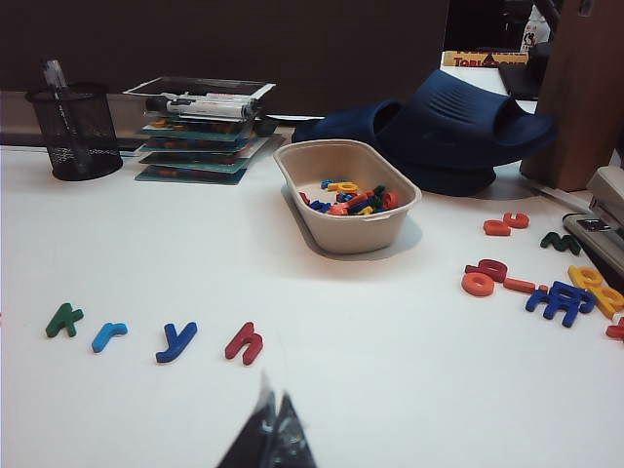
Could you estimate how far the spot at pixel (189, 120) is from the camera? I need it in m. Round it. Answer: 0.58 meters
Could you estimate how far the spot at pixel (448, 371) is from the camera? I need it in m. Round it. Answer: 0.29 meters
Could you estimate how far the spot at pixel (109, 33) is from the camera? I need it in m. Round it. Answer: 0.67 meters
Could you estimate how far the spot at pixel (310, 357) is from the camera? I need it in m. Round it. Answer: 0.30 meters
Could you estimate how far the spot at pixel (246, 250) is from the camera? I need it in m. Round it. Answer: 0.41 meters
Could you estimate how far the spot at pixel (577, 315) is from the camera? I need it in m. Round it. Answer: 0.33 meters
